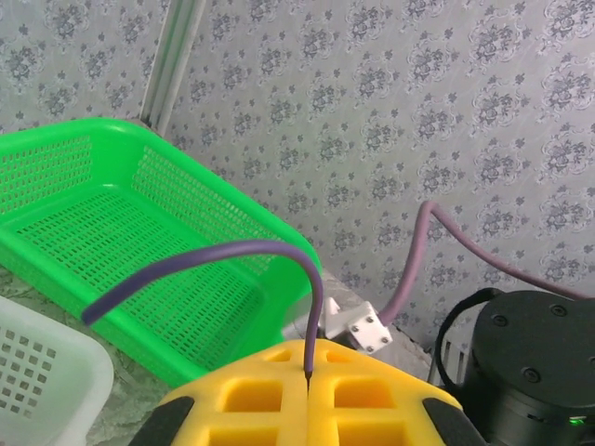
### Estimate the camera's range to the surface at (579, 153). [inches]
Roughly 19.4 inches.

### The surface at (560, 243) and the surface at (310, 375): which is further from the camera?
The surface at (560, 243).

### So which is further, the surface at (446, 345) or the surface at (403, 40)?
The surface at (446, 345).

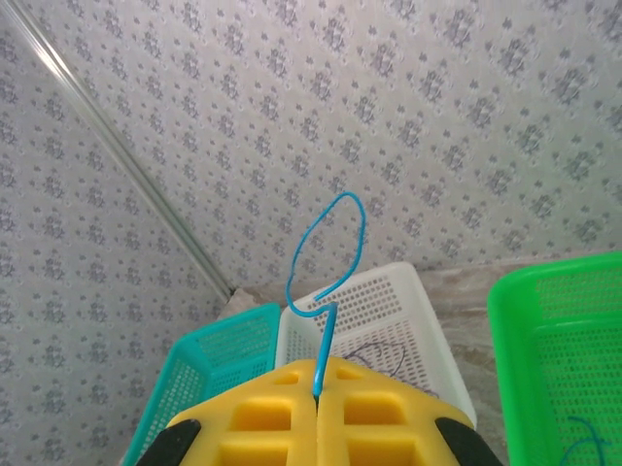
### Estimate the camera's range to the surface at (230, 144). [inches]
Roughly 31.8 inches.

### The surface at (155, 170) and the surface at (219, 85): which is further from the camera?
The surface at (155, 170).

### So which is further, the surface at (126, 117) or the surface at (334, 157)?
The surface at (126, 117).

